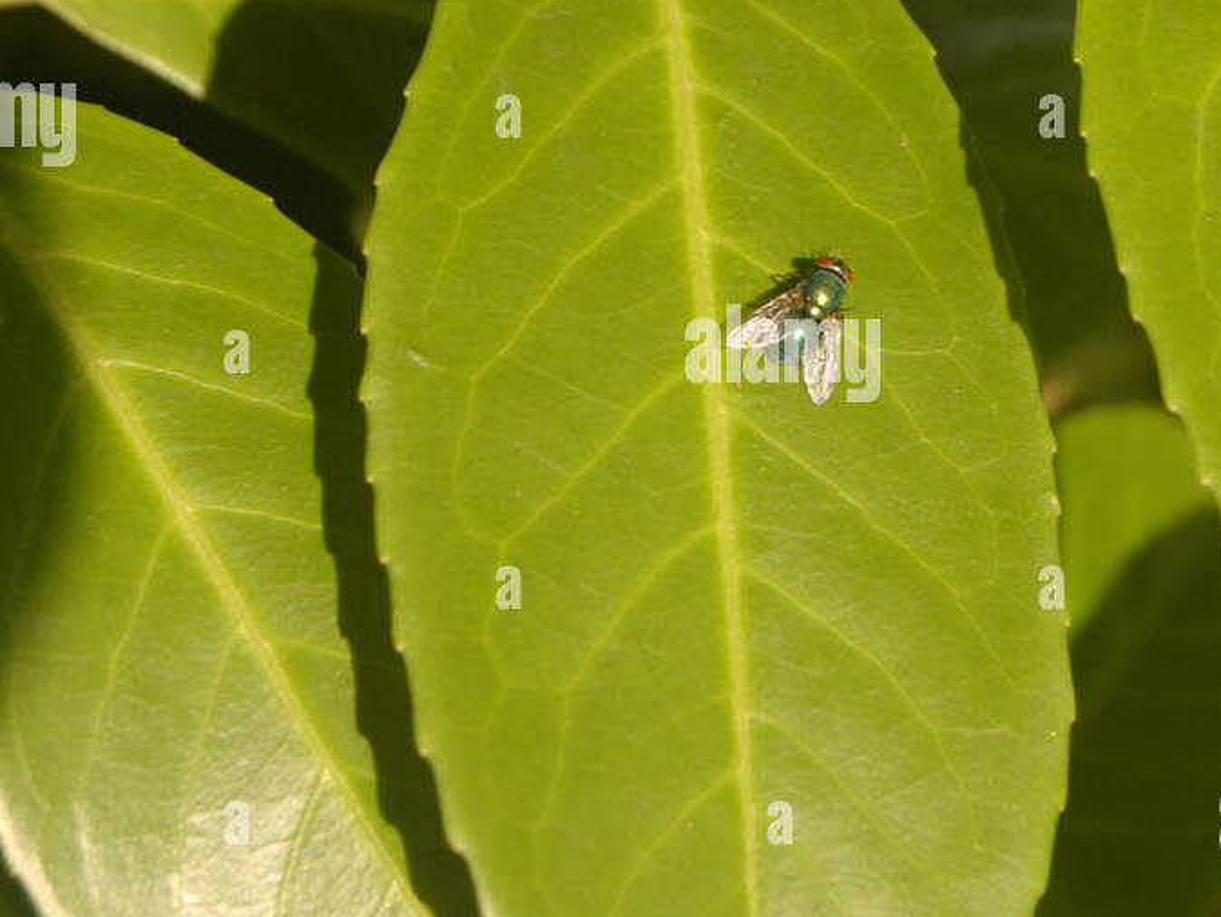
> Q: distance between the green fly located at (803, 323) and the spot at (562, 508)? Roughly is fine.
1 inch.
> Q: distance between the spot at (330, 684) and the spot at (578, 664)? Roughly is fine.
1 inch.
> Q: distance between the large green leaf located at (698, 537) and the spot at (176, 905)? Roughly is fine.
2 inches.
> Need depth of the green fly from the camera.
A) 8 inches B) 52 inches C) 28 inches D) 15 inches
A) 8 inches
